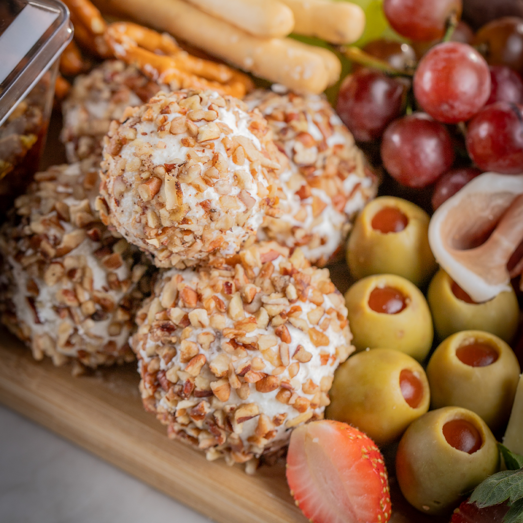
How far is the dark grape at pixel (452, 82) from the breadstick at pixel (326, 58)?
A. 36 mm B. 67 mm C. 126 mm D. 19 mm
A
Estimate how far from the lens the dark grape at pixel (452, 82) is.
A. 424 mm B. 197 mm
B
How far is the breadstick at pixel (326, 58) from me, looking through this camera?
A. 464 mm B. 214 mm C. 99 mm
B
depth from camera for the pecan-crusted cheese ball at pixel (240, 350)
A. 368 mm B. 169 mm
B
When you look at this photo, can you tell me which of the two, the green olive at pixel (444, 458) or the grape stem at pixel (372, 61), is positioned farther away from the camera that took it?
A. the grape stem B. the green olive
A
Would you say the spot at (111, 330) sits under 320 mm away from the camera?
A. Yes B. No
A
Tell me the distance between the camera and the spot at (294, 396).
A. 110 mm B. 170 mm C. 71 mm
B
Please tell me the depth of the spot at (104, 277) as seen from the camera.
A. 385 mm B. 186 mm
B
